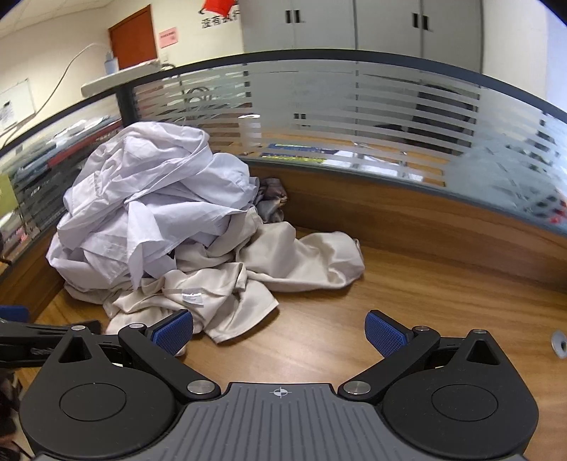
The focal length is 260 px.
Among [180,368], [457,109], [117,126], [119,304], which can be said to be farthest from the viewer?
[117,126]

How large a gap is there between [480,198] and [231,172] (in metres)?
0.44

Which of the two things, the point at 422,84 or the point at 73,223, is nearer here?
the point at 422,84

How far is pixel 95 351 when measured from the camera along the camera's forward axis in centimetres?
6.3

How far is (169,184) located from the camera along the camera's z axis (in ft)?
1.40

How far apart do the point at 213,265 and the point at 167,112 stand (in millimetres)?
379

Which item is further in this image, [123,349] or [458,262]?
[458,262]

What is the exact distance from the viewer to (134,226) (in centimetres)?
35.9

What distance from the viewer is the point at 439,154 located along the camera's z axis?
355mm

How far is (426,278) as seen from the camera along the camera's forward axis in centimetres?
42.5

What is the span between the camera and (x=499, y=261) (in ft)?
1.29

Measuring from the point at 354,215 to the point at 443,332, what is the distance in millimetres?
263

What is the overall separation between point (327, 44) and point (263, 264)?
1830mm

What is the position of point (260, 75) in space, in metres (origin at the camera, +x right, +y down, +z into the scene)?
(-0.034, -0.293, 0.389)

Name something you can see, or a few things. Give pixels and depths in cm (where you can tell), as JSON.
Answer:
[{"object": "wooden desk", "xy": [407, 304], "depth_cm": 39.0}, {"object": "round grommet", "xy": [559, 344]}, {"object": "small white label", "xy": [192, 298], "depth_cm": 37.1}, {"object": "crumpled pale lilac shirt", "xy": [149, 198], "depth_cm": 41.1}, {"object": "darker patterned cloth", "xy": [273, 198], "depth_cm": 51.1}, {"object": "cream satin garment", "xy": [255, 273], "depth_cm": 43.2}]

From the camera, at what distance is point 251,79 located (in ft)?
1.31

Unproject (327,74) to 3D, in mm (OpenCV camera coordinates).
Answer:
(74, -268, 348)

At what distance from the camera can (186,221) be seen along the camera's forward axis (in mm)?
402
